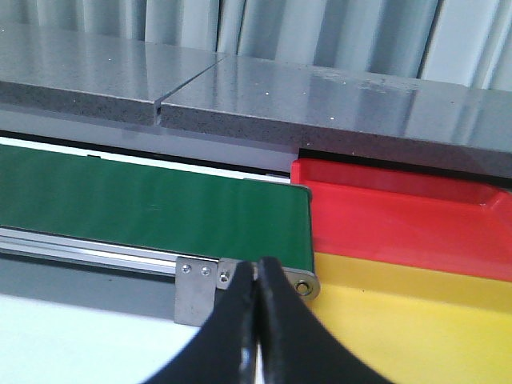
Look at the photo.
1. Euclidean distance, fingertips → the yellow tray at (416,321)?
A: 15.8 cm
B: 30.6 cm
B
